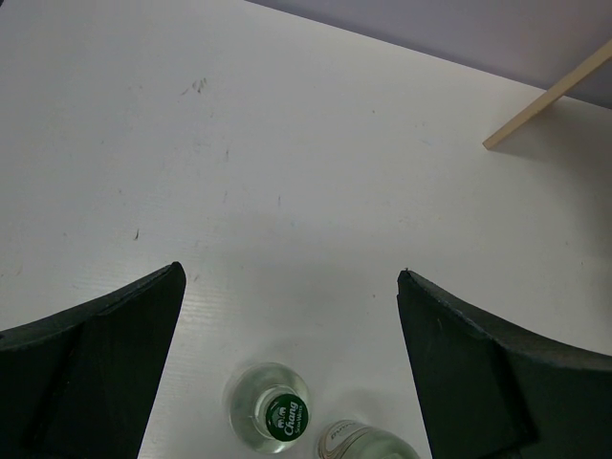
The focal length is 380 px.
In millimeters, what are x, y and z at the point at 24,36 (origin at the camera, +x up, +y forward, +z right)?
(236, 448, -338)

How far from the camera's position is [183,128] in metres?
0.460

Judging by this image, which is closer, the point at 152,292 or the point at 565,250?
the point at 152,292

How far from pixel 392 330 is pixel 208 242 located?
9.29 inches

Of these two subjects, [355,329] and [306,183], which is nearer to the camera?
[355,329]

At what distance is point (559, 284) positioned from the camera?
1.721 feet

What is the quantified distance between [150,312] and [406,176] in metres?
0.456

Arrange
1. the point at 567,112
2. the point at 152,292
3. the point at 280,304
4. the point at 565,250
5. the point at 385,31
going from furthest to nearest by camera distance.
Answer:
the point at 567,112, the point at 385,31, the point at 565,250, the point at 280,304, the point at 152,292

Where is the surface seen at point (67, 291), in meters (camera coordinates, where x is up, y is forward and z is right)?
(-0.059, 0.369, -0.236)

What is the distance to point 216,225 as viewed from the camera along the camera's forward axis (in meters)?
0.430

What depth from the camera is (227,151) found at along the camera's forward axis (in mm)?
464

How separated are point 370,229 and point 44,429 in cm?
42.9

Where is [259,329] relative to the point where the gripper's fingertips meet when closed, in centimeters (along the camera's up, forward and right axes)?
(-8.7, 25.4, -4.3)

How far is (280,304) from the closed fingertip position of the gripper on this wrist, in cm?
27.6

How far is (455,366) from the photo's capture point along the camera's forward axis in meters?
0.092

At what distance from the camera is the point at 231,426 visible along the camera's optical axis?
0.274 metres

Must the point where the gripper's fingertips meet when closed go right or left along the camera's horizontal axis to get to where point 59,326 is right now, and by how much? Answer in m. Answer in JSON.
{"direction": "left", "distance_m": 0.050}

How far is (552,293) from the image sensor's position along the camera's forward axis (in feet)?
1.694

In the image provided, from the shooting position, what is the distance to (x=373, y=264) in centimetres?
46.2

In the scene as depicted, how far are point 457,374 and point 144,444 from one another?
35.2 cm

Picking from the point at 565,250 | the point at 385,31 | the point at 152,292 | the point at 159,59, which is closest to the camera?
the point at 152,292

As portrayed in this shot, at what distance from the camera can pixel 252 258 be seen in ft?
1.401

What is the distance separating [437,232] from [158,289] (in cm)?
44.0

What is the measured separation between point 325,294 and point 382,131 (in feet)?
0.833

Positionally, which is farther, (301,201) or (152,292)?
(301,201)

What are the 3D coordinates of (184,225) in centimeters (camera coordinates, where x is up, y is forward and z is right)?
(0.8, 42.0, -13.5)

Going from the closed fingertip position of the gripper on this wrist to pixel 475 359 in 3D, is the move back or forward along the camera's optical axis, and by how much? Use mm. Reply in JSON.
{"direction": "back", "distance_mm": 67}
